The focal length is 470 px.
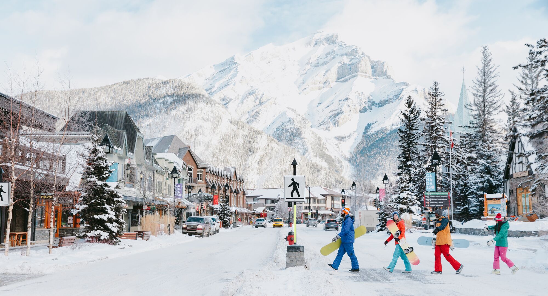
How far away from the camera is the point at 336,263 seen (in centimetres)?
1312

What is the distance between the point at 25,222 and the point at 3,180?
8914 millimetres

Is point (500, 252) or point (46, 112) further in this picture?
point (46, 112)

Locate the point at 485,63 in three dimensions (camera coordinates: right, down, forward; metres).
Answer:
(28.64, -11.44, 63.69)

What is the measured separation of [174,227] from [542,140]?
34.4 m

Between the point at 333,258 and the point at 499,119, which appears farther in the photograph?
the point at 499,119

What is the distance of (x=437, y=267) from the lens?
41.2 ft

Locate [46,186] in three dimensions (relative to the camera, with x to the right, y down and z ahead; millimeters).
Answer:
(-10877, 1851, 22469)

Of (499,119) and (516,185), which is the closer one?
(516,185)

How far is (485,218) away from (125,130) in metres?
30.6

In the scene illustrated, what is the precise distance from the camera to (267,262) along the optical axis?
1614cm

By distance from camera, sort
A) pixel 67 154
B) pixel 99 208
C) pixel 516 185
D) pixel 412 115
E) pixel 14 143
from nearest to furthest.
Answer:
pixel 14 143
pixel 67 154
pixel 99 208
pixel 516 185
pixel 412 115

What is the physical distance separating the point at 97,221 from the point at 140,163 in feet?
66.6

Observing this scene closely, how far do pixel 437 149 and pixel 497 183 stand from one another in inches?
292

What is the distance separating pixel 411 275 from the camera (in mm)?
12438

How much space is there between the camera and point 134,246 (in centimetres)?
2417

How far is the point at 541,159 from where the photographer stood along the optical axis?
2962cm

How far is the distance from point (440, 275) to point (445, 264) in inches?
126

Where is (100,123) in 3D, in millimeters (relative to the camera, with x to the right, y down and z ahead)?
(-16470, -2327, 44656)

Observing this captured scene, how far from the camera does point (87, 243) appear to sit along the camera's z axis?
74.9ft

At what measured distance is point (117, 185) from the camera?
25.5 m

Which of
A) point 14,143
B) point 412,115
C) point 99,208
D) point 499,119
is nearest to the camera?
point 14,143

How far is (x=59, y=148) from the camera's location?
18.4 metres
